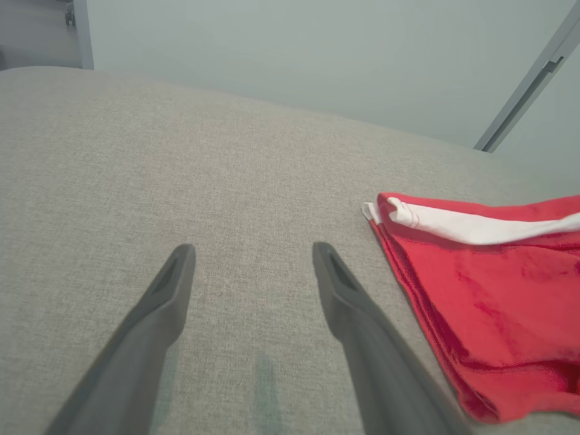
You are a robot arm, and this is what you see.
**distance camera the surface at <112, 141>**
9.4 in

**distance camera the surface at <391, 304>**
7.7 in

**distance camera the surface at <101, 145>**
9.1 in

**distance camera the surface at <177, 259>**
3.6 in

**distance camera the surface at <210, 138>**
10.9 in

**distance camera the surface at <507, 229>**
9.3 in

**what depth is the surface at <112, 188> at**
7.9 in

